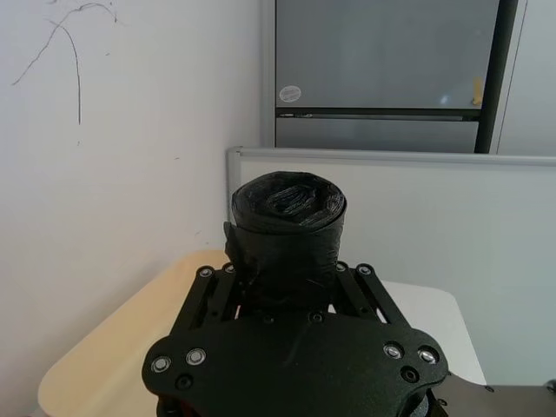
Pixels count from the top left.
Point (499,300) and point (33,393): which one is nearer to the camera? point (33,393)
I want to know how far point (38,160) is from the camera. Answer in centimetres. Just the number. 36.9
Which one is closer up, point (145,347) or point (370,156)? point (145,347)
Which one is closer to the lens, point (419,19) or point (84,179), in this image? point (84,179)
